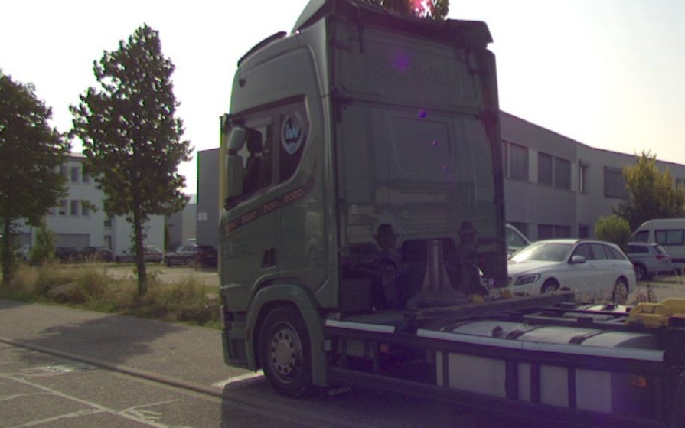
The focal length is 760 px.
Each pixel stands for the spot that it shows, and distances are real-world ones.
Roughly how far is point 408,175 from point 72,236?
241ft

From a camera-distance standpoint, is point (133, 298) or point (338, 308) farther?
point (133, 298)

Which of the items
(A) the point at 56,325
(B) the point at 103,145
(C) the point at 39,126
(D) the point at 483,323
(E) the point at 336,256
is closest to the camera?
(D) the point at 483,323

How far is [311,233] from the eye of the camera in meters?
7.16

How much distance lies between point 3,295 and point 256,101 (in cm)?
1615

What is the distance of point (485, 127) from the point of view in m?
8.42

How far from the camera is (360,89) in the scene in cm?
734

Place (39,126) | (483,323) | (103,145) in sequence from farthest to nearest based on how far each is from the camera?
(39,126), (103,145), (483,323)

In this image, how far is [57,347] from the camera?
39.4ft

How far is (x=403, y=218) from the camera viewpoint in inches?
295

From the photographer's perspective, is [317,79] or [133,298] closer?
[317,79]

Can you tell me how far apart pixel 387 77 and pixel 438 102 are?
2.39ft

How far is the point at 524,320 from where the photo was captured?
630 centimetres

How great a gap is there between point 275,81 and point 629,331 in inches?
164

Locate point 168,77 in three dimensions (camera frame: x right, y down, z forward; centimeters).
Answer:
(-368, -286, 1740)

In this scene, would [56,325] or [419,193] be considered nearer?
[419,193]

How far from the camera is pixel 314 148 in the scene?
717 cm

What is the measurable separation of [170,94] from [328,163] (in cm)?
1201

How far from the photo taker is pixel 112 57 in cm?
1753

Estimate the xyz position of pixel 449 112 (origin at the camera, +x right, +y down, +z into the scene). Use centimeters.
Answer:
(115, -106, 811)

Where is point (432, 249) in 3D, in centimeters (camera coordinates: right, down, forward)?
(97, 37, 812)

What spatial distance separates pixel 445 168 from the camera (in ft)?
25.9

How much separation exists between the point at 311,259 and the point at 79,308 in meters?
12.7
